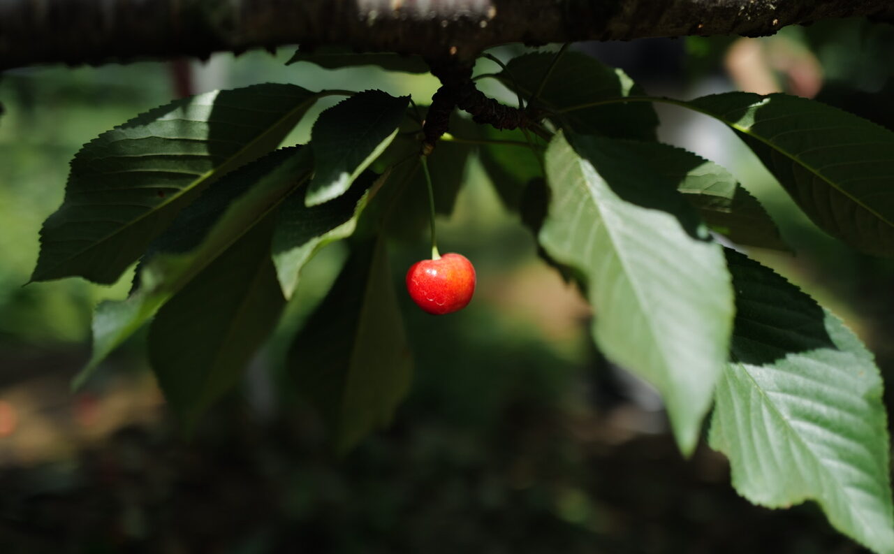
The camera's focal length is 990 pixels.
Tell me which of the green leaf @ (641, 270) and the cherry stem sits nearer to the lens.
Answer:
the green leaf
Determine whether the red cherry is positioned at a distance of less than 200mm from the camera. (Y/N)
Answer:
N
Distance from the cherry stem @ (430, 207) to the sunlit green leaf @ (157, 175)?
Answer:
~87mm
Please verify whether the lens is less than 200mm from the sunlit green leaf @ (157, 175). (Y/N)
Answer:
N
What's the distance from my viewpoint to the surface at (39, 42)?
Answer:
~241mm
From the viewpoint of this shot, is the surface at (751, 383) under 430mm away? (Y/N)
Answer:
Y
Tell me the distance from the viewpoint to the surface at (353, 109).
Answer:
~287mm
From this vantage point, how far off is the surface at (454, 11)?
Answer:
~258mm
